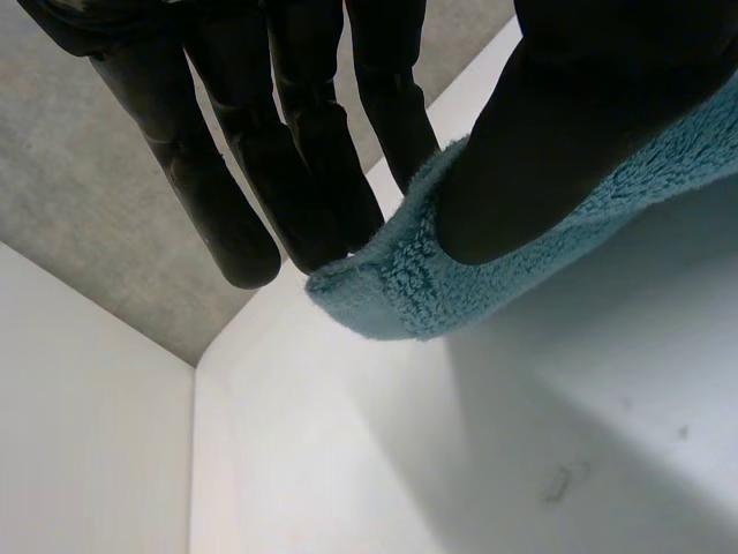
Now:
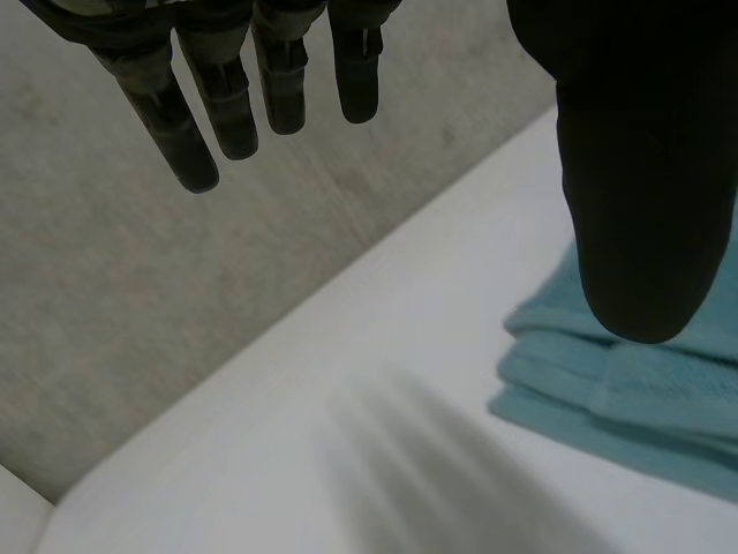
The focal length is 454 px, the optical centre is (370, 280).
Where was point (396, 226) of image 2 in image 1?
[453, 77]
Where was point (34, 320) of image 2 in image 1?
[142, 208]
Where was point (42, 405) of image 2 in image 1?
[164, 285]
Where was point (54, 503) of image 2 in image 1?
[195, 366]
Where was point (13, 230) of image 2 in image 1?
[107, 125]
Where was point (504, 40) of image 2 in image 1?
out of view
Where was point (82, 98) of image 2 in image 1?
out of view
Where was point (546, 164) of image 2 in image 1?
out of view
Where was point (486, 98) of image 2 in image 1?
out of view
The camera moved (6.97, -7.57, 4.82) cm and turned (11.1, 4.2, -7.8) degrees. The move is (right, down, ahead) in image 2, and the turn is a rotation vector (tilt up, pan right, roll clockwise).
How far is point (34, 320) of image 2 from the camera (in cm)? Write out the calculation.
Same point in image 1: (142, 208)
Lens distortion: small
With the camera's turn undone = (142, 208) rotated by (-11.1, -4.2, 7.8) degrees = (110, 262)
Disparity in x = 110 - 34 = 76 px
Pixels from centre = 110 - 370 = -260 px
Depth = (focal length · move right - pixels from centre · move ahead) / disparity = (454 · 6.97 - (-260) · 4.82) / 76 = (3164.38 - (-1253.2)) / 76 = 4417.58 / 76 = 58.1 cm
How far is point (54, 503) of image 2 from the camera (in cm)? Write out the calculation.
Same point in image 1: (195, 366)
Lens distortion: small
With the camera's turn undone = (195, 366) rotated by (-11.1, -4.2, 7.8) degrees = (127, 436)
Disparity in x = 127 - 54 = 73 px
Pixels from centre = 127 - 370 = -243 px
Depth = (focal length · move right - pixels from centre · move ahead) / disparity = (454 · 6.97 - (-243) · 4.82) / 73 = (3164.38 - (-1171.26)) / 73 = 4335.64 / 73 = 59.4 cm
